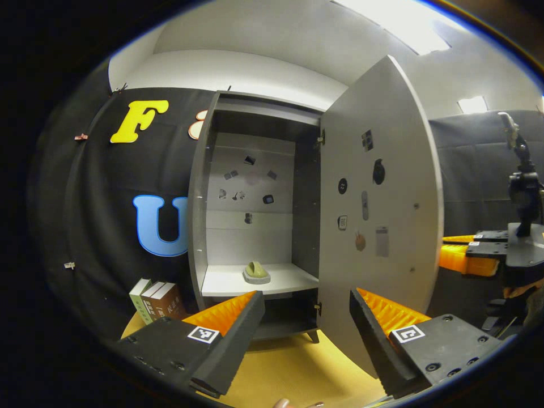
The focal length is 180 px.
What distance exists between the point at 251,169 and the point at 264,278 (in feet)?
1.70

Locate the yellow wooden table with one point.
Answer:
(296, 369)

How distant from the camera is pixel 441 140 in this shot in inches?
27.57

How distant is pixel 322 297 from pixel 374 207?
1.178 feet

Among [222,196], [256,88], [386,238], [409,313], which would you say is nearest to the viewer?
[409,313]

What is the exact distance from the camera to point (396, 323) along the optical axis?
65 mm

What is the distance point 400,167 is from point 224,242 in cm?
67.7

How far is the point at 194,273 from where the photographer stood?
0.40 metres

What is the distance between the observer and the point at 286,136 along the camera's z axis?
2.478ft

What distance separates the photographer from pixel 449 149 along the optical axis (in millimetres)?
672

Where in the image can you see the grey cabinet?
[200,187]

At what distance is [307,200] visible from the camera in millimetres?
650

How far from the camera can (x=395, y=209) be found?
0.816ft

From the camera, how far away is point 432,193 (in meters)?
0.18

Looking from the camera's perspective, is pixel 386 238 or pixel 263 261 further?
pixel 263 261

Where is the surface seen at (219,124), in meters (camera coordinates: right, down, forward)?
(-0.221, -0.349, 0.631)

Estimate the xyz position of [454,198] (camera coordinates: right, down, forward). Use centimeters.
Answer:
(101.8, -4.6, 63.1)

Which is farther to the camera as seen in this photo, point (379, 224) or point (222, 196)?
point (222, 196)

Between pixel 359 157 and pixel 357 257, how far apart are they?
0.821 feet
